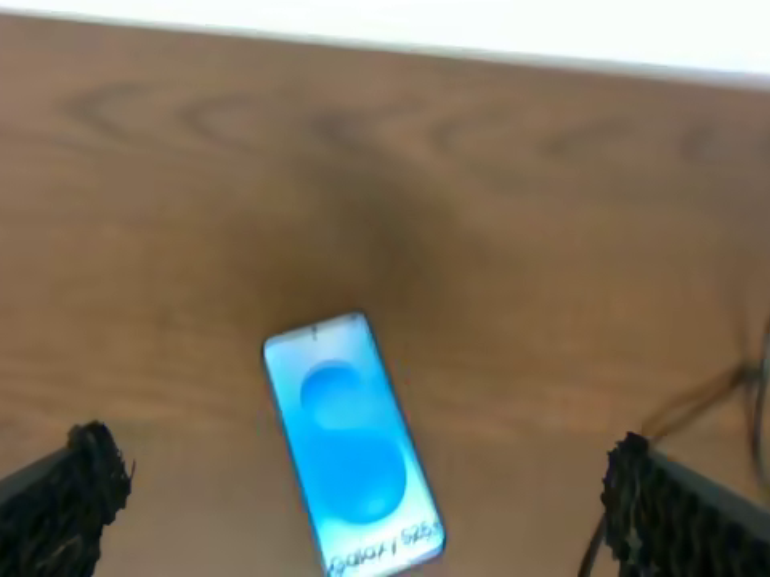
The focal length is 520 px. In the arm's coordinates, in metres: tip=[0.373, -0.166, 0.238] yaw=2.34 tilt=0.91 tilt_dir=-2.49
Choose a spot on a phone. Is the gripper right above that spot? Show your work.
Phone: pixel (376, 520)
Going straight down, the gripper lands at: (302, 517)
Offset right in the image: about 0.043 m
Offset up in the image: about -0.001 m
Image right, in the arm's axes = (cos(yaw), sin(yaw)) = (cos(2.34), sin(2.34)) = (-0.696, 0.718)
Image up, in the arm's axes = (-sin(yaw), cos(yaw)) = (-0.718, -0.696)
Move = offset right * image right + offset up * image up = 0.043 * (-0.696, 0.718) + (-0.001) * (-0.718, -0.696) = (-0.029, 0.032) m
Target = tip + move = (0.373, -0.166) + (-0.029, 0.032) = (0.344, -0.134) m
Length of the move = sqrt((-0.029)^2 + 0.032^2) = 0.043 m
Lined up (within 0.02 m)? 0.043 >= 0.02, so no
